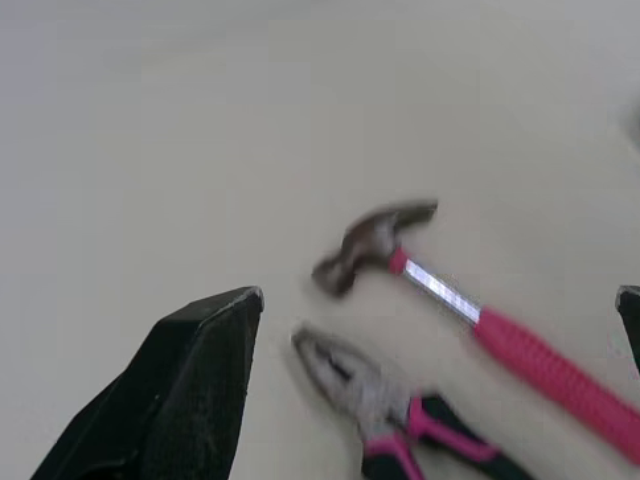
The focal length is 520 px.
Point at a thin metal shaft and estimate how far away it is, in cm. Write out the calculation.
Position in the image: (438, 288)
Endpoints: (405, 267), (478, 317)
Span in the image = sqrt((478 - 405)^2 + (317 - 267)^2) = 88 px
Actual span ≈ 4.3 cm
Distance from the camera = focal length * actual span / span in the image = 520 * 4.3 / 88 = 25.4 cm
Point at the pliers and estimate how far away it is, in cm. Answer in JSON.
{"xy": [390, 414], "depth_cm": 23.1}
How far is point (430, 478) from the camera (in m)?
0.229
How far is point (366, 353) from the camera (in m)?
0.250
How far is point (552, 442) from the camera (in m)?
0.241
